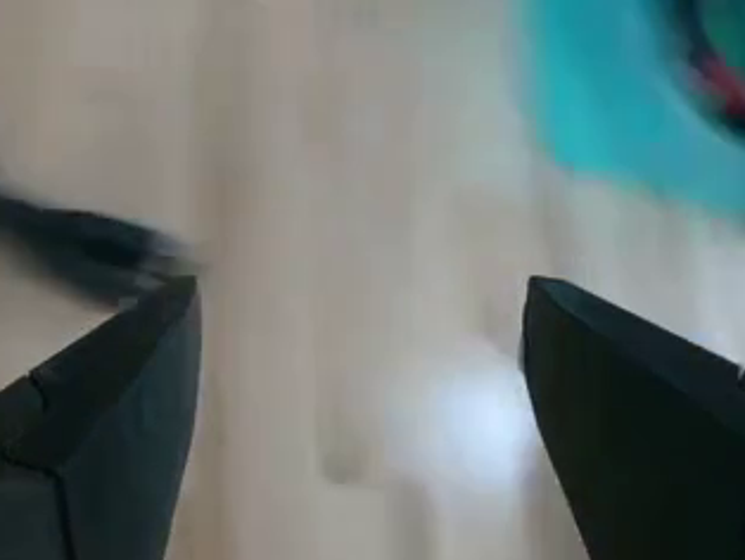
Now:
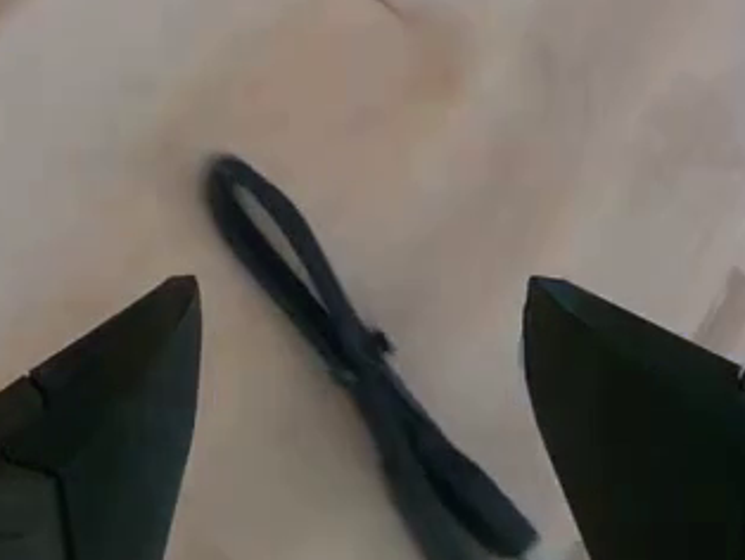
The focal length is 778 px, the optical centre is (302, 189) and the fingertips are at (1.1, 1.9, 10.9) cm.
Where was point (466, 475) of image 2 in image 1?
[75, 222]
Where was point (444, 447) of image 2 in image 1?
[48, 211]
